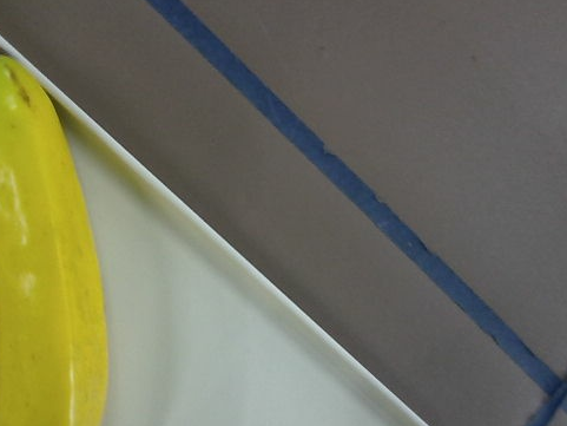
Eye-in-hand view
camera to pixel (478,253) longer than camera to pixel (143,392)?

yes

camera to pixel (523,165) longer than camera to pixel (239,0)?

yes

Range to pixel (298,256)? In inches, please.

9.3 in

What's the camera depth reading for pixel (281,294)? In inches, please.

9.1 in

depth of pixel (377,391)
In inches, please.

9.6 in

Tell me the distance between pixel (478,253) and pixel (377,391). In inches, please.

3.1 in

